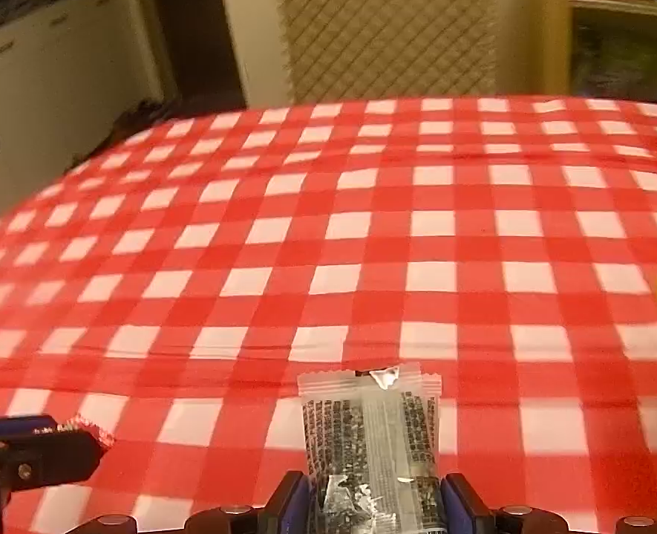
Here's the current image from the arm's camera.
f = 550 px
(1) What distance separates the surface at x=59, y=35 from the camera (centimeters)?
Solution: Estimated at 220.8 centimeters.
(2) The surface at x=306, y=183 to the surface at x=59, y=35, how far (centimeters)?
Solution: About 242.4 centimeters apart.
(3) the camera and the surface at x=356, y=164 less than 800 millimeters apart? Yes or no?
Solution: Yes
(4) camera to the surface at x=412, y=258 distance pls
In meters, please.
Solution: About 0.318 meters from the camera.
